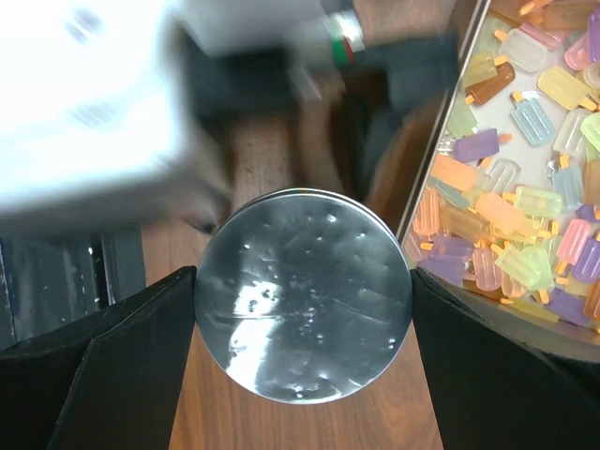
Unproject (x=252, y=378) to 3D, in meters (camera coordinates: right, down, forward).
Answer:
(-0.020, 0.055, 0.137)

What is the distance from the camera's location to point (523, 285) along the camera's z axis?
0.219m

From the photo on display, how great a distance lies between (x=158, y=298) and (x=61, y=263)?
0.179 m

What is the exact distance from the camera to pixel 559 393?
0.063 metres

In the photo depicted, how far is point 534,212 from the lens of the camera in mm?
215

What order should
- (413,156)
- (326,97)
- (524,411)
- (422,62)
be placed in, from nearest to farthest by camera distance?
(524,411) < (422,62) < (413,156) < (326,97)

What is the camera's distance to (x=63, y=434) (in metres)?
0.070

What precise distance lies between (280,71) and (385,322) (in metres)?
0.092

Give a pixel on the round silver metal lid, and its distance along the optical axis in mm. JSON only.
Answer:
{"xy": [305, 300], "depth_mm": 134}

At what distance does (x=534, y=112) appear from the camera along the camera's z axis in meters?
0.211

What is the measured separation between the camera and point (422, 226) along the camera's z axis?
214 mm

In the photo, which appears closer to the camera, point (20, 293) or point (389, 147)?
point (389, 147)

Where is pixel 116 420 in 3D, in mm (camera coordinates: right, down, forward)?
(-46, 45, 87)

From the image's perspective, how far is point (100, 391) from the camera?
0.263 ft

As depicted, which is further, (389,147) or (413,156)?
(413,156)

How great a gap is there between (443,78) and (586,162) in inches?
5.99

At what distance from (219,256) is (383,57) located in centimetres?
8.5

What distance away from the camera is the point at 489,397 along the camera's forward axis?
0.288 ft
